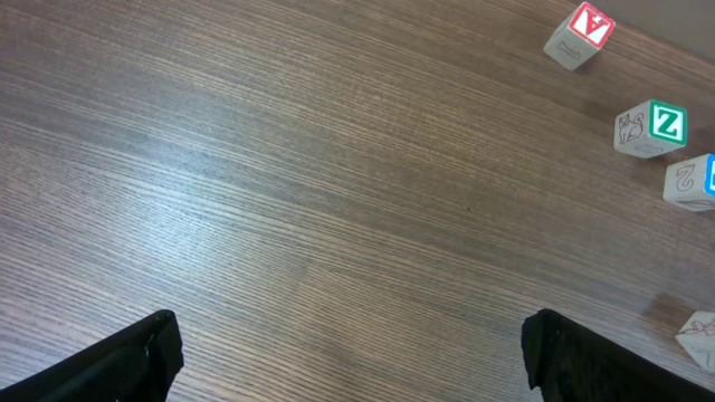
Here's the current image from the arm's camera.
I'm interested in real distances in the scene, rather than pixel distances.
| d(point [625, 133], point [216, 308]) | 32cm |
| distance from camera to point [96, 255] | 22cm |
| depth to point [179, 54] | 25cm |
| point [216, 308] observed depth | 22cm |
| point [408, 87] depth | 27cm |
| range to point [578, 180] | 27cm |
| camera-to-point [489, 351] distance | 24cm |
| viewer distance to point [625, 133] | 27cm |
